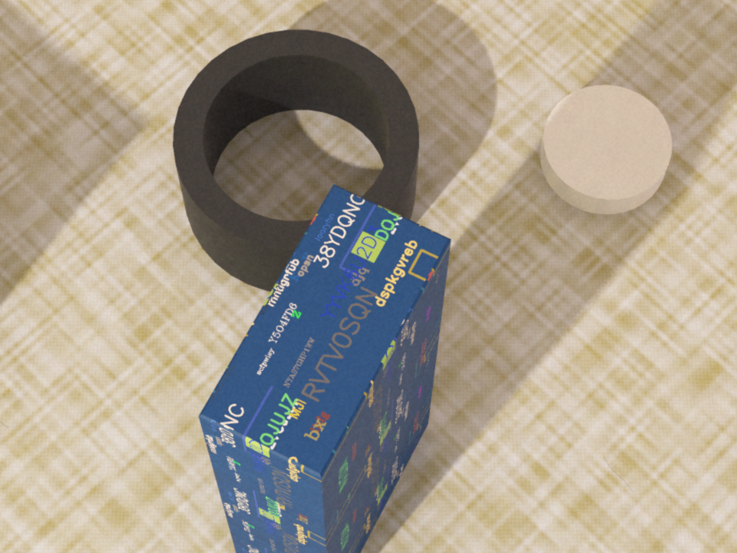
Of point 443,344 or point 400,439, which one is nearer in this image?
point 400,439

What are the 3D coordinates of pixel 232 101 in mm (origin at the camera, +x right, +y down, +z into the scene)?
(-57, -74, 721)

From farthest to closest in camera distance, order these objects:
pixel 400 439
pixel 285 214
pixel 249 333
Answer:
pixel 285 214 → pixel 400 439 → pixel 249 333

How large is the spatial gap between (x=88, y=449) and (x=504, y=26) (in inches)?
10.42

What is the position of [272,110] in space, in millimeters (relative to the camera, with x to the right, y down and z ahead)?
(-42, -73, 750)

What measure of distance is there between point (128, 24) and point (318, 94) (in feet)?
0.323

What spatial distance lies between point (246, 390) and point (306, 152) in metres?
0.255

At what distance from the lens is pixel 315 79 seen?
0.727 m

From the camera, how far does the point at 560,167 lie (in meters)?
0.726

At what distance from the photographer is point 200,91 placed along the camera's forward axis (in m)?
0.702

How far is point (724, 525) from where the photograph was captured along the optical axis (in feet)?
2.238

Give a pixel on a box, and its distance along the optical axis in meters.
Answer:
(330, 382), 0.507 meters

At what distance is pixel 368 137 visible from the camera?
0.746 metres

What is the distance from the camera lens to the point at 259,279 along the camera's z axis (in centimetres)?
71.0

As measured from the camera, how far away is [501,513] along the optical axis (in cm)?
68.3

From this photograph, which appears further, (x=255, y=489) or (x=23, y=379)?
(x=23, y=379)

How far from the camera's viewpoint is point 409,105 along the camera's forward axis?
2.297ft

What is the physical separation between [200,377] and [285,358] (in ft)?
0.658
